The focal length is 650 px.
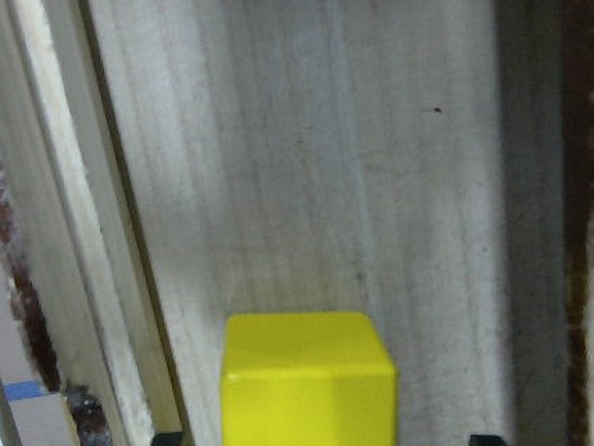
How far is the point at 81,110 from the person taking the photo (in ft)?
0.59

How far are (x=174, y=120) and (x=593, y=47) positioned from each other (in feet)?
0.41

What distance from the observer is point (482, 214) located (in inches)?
8.83

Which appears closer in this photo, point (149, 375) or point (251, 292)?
point (149, 375)

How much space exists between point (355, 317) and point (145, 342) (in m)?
0.07

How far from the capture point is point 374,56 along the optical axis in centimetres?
21.2

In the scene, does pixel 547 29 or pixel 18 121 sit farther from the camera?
pixel 547 29

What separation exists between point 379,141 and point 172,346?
0.10 meters

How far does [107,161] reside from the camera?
19.6 centimetres

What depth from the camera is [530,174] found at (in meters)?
0.22

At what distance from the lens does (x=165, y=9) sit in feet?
0.67

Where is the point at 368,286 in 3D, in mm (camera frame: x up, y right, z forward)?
(-22, 25, 227)

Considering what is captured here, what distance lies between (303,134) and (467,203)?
60 mm

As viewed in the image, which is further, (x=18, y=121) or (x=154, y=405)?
(x=154, y=405)

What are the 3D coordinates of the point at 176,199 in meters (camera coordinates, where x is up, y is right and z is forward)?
(0.008, -0.040, 0.216)

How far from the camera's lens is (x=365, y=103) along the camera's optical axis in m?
0.21

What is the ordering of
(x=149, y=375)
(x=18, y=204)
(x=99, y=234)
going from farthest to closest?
1. (x=149, y=375)
2. (x=99, y=234)
3. (x=18, y=204)

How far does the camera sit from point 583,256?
0.468 ft

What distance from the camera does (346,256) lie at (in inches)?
8.83

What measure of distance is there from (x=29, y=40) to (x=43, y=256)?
0.180 ft

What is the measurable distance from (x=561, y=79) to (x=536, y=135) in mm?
81

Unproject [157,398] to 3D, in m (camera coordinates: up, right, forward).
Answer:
(-0.055, -0.044, 0.201)

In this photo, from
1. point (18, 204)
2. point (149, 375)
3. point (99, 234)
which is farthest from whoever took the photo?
point (149, 375)
